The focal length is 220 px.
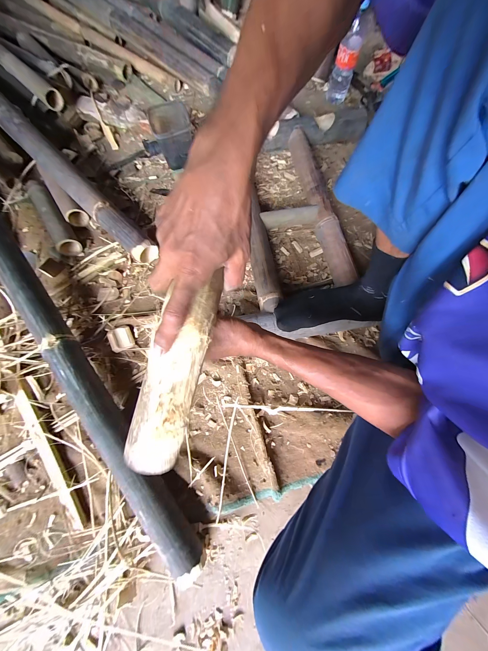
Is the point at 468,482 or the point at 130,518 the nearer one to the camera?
the point at 468,482

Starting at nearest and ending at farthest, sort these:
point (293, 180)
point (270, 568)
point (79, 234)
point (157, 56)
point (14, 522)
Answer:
point (270, 568) → point (14, 522) → point (79, 234) → point (293, 180) → point (157, 56)

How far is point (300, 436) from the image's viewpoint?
1.576 feet

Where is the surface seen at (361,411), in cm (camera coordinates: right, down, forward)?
(14.5, 10.6, 27.4)

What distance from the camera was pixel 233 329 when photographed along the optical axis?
320 mm

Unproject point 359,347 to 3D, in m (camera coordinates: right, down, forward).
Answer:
(0.278, 0.054, 0.535)

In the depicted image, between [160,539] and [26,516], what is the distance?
295 mm

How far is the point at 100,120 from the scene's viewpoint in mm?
749

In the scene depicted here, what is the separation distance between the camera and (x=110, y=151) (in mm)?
754

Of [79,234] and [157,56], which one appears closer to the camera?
[79,234]

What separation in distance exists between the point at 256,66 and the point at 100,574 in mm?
716

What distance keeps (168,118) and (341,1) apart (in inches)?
25.80

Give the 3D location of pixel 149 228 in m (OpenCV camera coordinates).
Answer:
(-0.270, -0.277, 0.639)

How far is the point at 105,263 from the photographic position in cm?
59.8

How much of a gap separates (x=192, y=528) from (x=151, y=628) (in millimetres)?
157

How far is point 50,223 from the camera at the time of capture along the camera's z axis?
0.59m

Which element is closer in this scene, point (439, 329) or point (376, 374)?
point (439, 329)

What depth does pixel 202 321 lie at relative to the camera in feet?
0.79

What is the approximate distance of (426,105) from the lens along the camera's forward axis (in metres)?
0.17

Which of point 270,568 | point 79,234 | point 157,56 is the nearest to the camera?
point 270,568

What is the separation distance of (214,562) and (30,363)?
1.838 ft

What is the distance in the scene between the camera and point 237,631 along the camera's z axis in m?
0.38

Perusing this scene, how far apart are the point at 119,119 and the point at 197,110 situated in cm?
27.1
